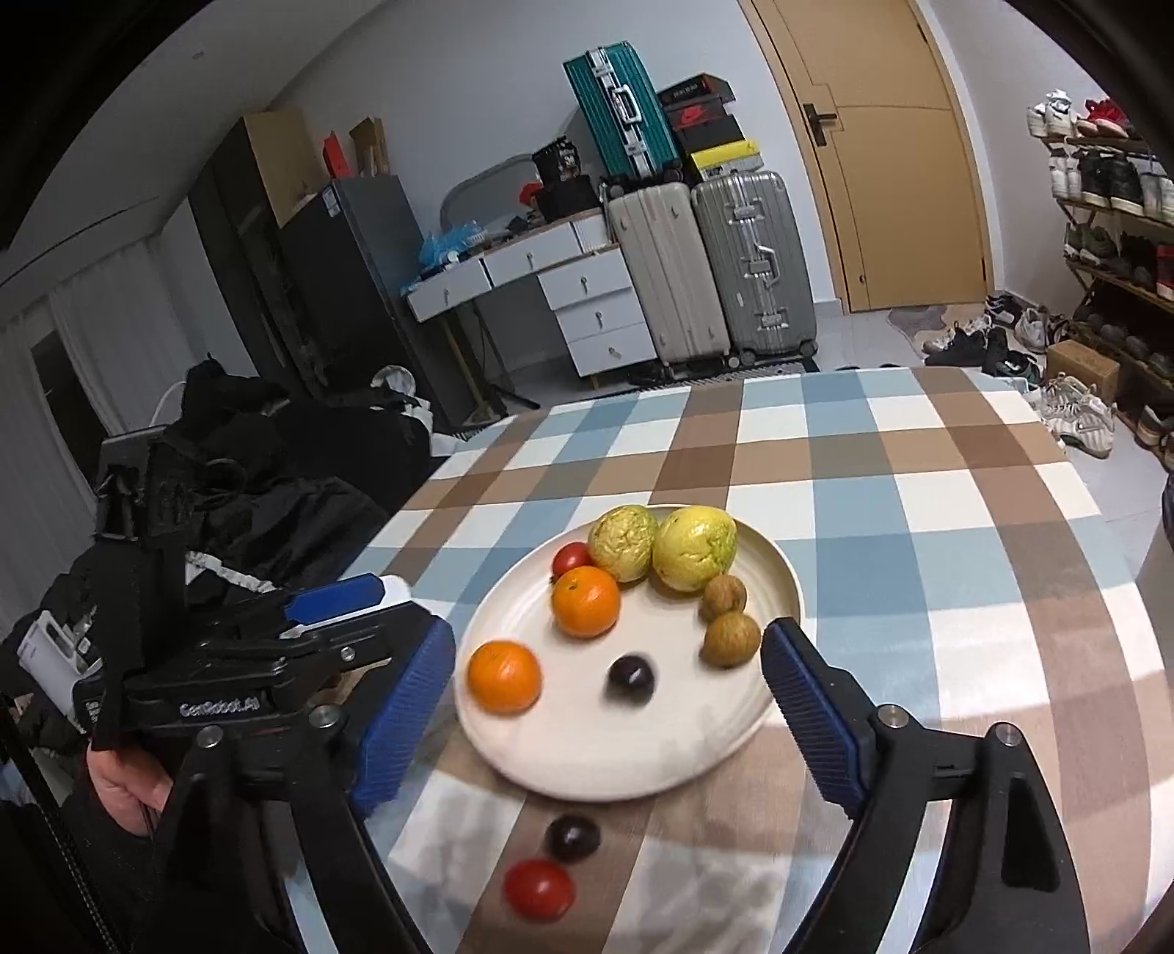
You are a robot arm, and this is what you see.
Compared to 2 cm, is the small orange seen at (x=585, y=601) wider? Yes.
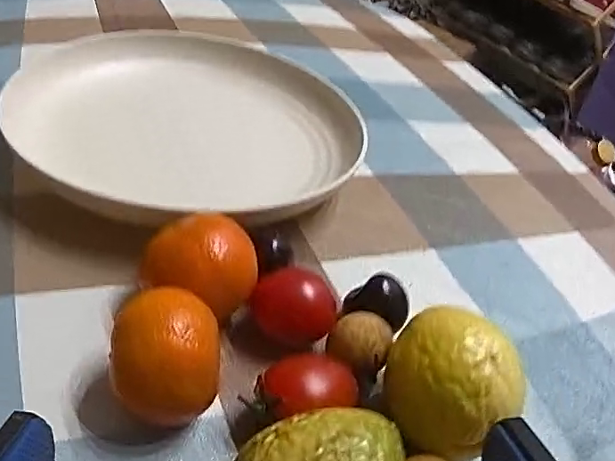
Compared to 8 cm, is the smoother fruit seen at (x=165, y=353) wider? No.
